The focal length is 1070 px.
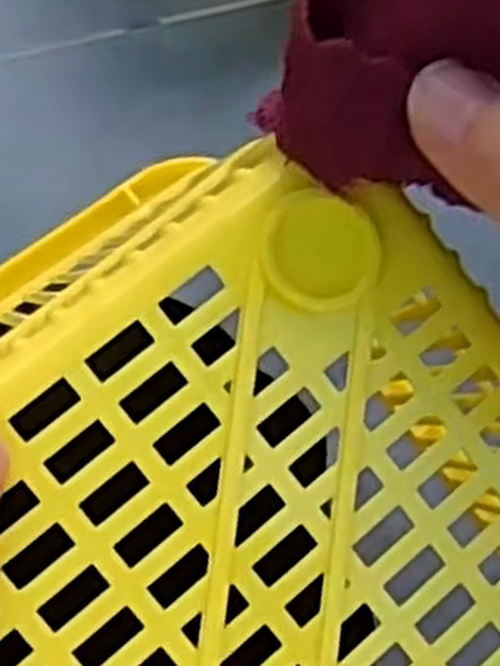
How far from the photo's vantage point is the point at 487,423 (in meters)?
0.230

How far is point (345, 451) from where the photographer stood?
223 mm

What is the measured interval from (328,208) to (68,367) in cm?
6.3

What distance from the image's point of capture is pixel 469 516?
227 mm

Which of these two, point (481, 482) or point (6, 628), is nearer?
point (6, 628)

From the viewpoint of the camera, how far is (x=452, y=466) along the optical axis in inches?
8.92

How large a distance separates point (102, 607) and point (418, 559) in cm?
6.7

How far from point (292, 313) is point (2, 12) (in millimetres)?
762

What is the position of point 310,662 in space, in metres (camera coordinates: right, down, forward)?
(0.012, 0.068, 0.215)

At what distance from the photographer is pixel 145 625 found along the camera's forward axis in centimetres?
20.9

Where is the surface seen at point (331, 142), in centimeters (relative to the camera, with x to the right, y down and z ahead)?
(1.6, -3.7, 20.8)

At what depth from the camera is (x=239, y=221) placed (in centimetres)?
22.3

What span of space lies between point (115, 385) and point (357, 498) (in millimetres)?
56

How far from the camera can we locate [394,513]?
0.223 metres

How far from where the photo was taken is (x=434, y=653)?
220 millimetres

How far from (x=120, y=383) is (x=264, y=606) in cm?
5.4

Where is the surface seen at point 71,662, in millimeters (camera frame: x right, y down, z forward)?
(-35, 64, 206)

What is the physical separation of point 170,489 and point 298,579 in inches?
1.28

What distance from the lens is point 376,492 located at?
222mm

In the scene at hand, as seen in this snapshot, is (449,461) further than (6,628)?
Yes
